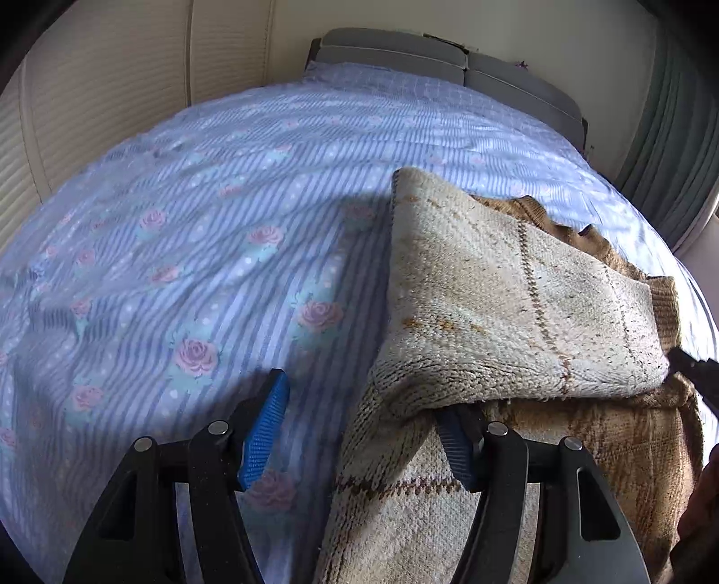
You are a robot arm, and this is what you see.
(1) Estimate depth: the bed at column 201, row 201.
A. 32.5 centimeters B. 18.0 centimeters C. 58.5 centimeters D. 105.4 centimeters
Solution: B
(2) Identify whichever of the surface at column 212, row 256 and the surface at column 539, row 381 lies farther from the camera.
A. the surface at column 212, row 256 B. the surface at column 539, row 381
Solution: A
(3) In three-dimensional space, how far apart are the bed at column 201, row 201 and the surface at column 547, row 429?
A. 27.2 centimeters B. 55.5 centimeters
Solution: A
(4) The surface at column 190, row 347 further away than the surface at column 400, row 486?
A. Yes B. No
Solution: A
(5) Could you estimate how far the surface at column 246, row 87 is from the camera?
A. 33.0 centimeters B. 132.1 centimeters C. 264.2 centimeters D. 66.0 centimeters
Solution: B
